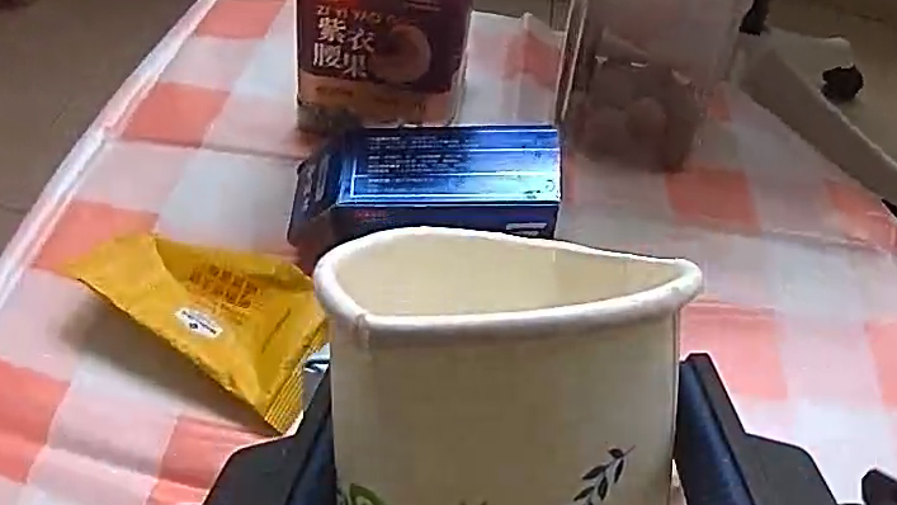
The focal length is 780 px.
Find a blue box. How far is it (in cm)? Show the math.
Location: (371, 180)
Edges: (295, 195), (561, 174)
Size in the image = √((561 - 295)² + (195 - 174)²) = 267 px
Physical size ≈ 13.3 cm
Distance from the camera = focal length × physical size / size in the image = 780 × 13.3 / 267 = 38.9 cm
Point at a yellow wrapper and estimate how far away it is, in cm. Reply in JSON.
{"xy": [244, 319], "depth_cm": 33.8}
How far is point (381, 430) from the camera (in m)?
0.090
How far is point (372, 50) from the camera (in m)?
0.408
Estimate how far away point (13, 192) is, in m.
0.732
